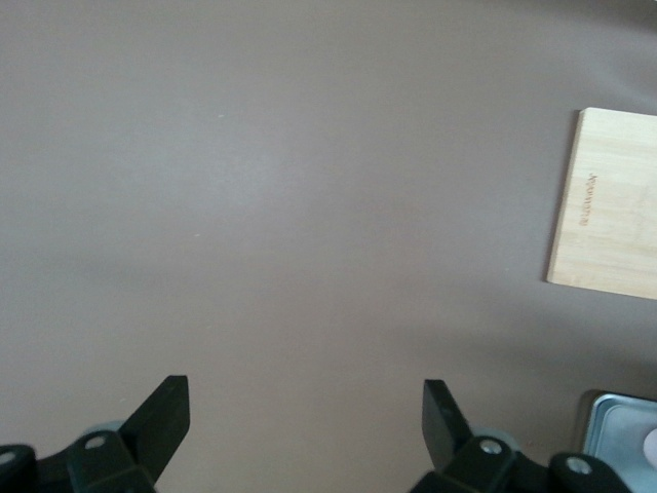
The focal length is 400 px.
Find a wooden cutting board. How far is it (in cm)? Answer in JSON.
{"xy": [606, 240], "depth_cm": 54.4}
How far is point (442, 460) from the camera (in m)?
0.12
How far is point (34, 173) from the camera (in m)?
0.59
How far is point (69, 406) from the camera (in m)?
0.61
